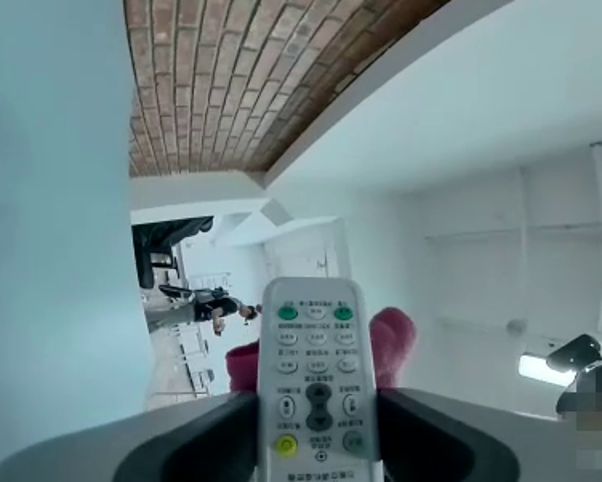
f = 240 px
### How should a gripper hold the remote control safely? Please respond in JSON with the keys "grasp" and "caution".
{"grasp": "Hold it by its two long side edges with gentle, even pressure.", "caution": "Avoid pressing the front face, so that no function is triggered by accident."}

### Range to point (x=413, y=257)? [m]
~2.372 m

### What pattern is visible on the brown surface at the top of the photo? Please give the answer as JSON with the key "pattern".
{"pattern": "rows of bricks separated by visible joints"}

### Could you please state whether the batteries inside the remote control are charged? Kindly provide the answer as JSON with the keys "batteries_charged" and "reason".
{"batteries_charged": null, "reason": "The charge of the batteries cannot be determined from a photograph."}

### The white remote control located at (x=321, y=423) closer than 0.2 m to the lens?
yep

